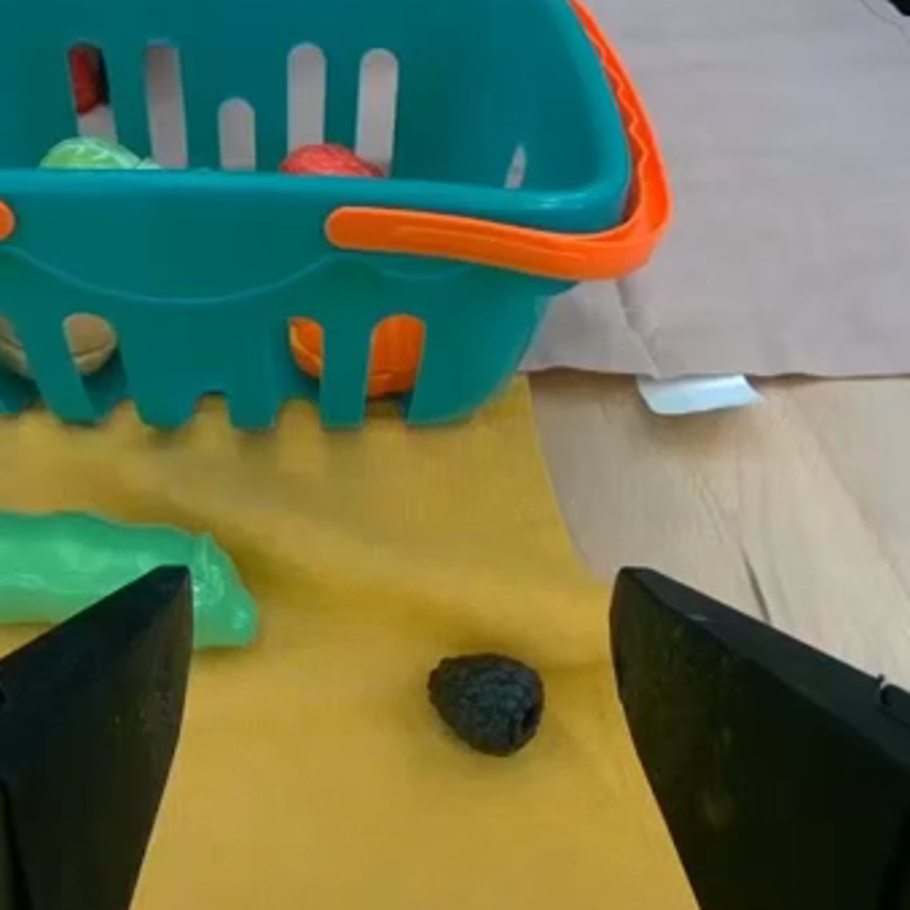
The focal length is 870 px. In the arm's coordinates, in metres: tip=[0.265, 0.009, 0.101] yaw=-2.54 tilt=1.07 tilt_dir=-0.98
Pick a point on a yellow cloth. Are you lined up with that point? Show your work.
Yellow cloth: at (339, 822)
Going straight down, the gripper lands at: (368, 867)
Error right in the picture ≈ -0.006 m
Error up in the picture ≈ 0.010 m
Picture right, in the arm's axes = (cos(yaw), sin(yaw)) = (cos(-2.54), sin(-2.54)) = (-0.824, -0.566)
Picture up, in the arm's axes = (-sin(yaw), cos(yaw)) = (0.566, -0.824)
Move = error right · picture right + error up · picture up = -0.006 · (-0.824, -0.566) + 0.010 · (0.566, -0.824) = (0.011, -0.005) m
Target = tip + move = (0.265, 0.009) + (0.011, -0.005) = (0.276, 0.004) m
Distance to move = √(0.011² + (-0.005)²) = 0.012 m
Lined up (within 0.02 m)? 0.012 < 0.02, so yes
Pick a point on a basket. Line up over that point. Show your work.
Basket: at (208, 256)
Going straight down, the gripper lands at: (368, 867)
Error right in the picture ≈ -0.036 m
Error up in the picture ≈ 0.100 m
Picture right, in the arm's axes = (cos(yaw), sin(yaw)) = (cos(-2.54), sin(-2.54)) = (-0.824, -0.566)
Picture up, in the arm's axes = (-sin(yaw), cos(yaw)) = (0.566, -0.824)
Move = error right · picture right + error up · picture up = -0.036 · (-0.824, -0.566) + 0.100 · (0.566, -0.824) = (0.086, -0.062) m
Target = tip + move = (0.265, 0.009) + (0.086, -0.062) = (0.351, -0.053) m
Distance to move = √(0.086² + (-0.062)²) = 0.106 m
Already lined up (within 0.02 m)? 0.106 ≥ 0.02, so no
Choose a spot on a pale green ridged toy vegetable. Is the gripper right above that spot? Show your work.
Pale green ridged toy vegetable: at (12, 567)
Going straight down, the gripper lands at: (368, 867)
Error right in the picture ≈ -0.086 m
Error up in the picture ≈ 0.062 m
Picture right, in the arm's axes = (cos(yaw), sin(yaw)) = (cos(-2.54), sin(-2.54)) = (-0.824, -0.566)
Picture up, in the arm's axes = (-sin(yaw), cos(yaw)) = (0.566, -0.824)
Move = error right · picture right + error up · picture up = -0.086 · (-0.824, -0.566) + 0.062 · (0.566, -0.824) = (0.106, -0.002) m
Target = tip + move = (0.265, 0.009) + (0.106, -0.002) = (0.371, 0.007) m
Distance to move = √(0.106² + (-0.002)²) = 0.106 m
Lined up (within 0.02 m)? 0.106 ≥ 0.02, so no
